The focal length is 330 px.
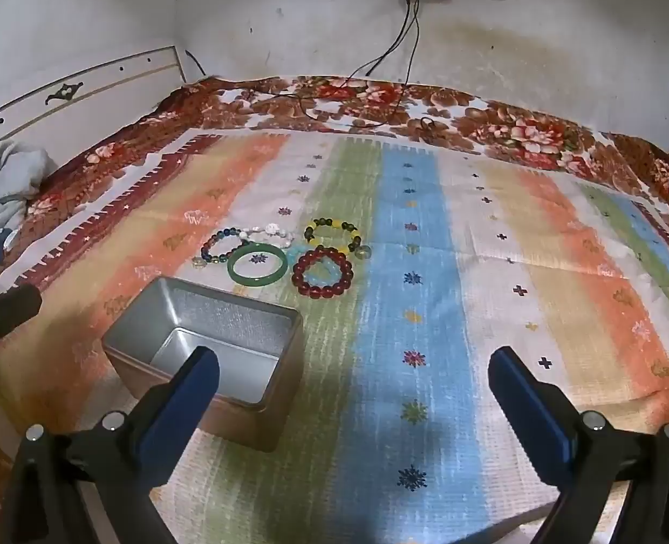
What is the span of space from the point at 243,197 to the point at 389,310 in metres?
0.32

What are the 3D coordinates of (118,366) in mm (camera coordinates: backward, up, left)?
(-214, -76, 171)

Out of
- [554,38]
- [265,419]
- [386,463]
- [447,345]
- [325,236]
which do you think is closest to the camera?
[265,419]

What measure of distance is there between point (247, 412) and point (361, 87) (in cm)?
111.0

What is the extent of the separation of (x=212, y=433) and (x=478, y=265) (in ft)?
1.21

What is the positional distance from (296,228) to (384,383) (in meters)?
0.27

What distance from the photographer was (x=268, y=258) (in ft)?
1.37

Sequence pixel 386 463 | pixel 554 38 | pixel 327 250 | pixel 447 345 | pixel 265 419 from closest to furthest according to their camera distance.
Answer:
1. pixel 265 419
2. pixel 386 463
3. pixel 447 345
4. pixel 327 250
5. pixel 554 38

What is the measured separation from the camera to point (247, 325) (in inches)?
11.03

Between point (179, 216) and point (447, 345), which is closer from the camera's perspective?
point (447, 345)

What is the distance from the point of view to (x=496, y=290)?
1.239 ft

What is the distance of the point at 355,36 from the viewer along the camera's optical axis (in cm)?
95.2

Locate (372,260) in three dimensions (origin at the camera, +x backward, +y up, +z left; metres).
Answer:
(-0.418, 0.014, -0.048)

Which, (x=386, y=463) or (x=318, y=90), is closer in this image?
(x=386, y=463)

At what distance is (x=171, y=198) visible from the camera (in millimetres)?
527

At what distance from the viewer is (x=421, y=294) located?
37.2 cm

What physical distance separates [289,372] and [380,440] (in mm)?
90

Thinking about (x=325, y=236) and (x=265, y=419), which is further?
(x=325, y=236)

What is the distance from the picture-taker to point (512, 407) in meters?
0.09

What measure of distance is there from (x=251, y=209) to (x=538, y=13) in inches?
45.10

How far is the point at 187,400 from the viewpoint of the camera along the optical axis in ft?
0.29

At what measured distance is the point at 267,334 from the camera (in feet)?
0.92

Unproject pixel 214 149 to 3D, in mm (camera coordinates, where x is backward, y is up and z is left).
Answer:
(-704, 282, 284)
